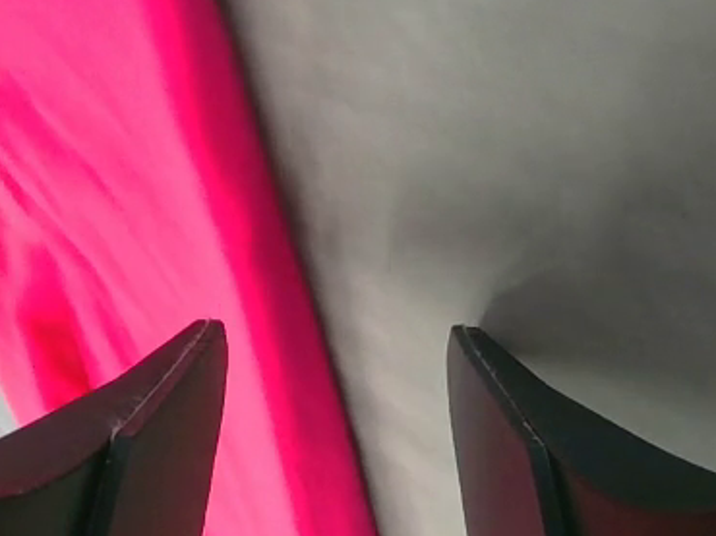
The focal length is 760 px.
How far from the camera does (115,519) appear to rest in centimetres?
7.9

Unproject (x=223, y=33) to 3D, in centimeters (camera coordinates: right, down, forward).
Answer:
(-3.0, -5.2, 16.5)

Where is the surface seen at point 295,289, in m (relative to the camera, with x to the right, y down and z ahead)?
(-0.015, 0.005, 0.175)

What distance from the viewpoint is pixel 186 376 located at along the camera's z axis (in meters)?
0.11

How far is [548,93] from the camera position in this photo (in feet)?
0.40

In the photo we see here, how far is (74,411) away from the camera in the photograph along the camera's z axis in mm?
94

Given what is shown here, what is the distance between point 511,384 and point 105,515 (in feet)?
0.18

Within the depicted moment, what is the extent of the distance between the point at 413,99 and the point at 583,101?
34mm

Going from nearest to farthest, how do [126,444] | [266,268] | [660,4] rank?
1. [126,444]
2. [660,4]
3. [266,268]

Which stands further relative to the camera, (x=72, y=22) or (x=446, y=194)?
(x=72, y=22)

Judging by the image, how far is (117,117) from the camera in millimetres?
192

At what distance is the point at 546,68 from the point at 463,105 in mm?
18

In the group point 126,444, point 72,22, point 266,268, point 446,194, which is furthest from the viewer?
point 72,22

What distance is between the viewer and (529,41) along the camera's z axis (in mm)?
121

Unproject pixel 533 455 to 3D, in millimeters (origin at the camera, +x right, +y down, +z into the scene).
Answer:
(19, 20, 83)

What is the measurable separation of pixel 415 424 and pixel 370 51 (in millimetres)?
83

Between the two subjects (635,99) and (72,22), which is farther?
(72,22)

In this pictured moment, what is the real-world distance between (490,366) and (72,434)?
0.06 meters

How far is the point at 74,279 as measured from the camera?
24.7 cm

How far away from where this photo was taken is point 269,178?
174 mm

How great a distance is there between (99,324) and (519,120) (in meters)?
0.17

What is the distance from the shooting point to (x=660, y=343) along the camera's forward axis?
12.5 cm
